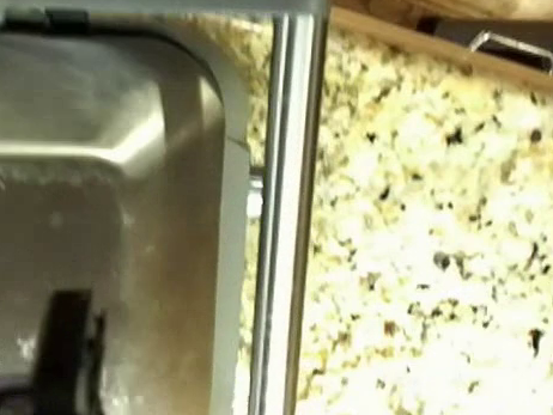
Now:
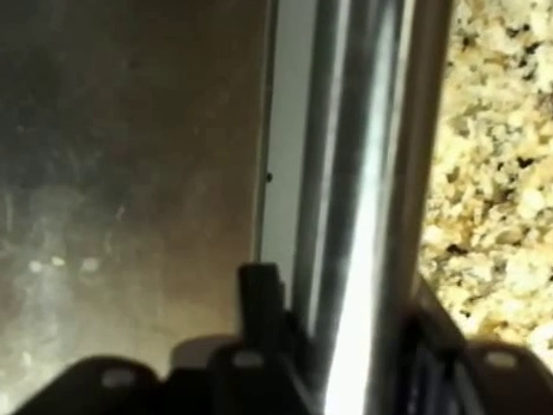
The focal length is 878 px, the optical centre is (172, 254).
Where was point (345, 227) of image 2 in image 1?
[268, 389]
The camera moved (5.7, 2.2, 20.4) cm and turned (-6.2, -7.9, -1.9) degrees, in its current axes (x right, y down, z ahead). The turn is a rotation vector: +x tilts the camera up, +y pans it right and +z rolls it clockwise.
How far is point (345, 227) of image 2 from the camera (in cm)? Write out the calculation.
In image 1: (268, 389)
Lens distortion: small
Without the rotation = (268, 389) rotated by (6.2, 7.9, 1.9) degrees = (388, 300)
Parallax in y = 300 - 227 = 73 px
Pixels from centre = 300 - 254 = 46 px
Depth = (focal length * move down - pixels from centre * move ahead) / parallax = (878 * 2.2 - 46 * 20.4) / 73 = (1931.6 - 938.4) / 73 = 993.2 / 73 = 13.6 cm
